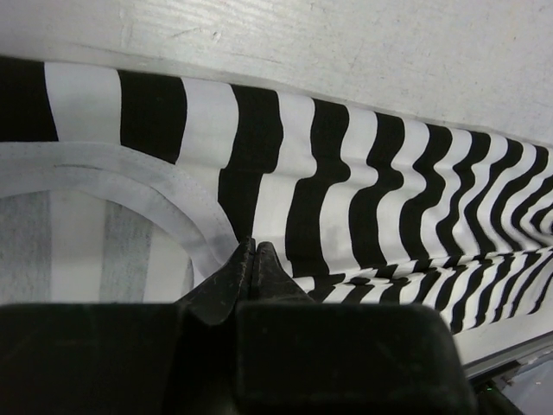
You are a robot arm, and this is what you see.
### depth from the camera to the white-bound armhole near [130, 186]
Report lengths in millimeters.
About 136 mm

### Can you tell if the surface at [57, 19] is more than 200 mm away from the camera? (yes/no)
No

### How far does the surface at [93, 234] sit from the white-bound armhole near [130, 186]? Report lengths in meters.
About 0.027 m

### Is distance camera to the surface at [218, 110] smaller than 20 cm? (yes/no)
Yes

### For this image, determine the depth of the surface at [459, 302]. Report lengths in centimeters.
About 31.8 cm

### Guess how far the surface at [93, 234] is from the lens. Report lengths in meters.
About 0.142 m

